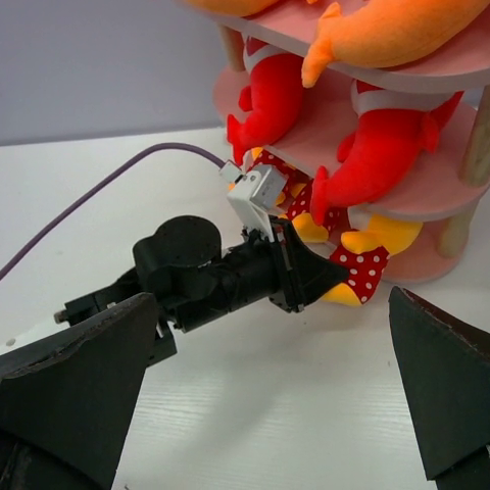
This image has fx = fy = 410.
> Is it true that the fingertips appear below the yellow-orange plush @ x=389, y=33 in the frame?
Yes.
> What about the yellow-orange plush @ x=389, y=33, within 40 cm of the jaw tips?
Yes.
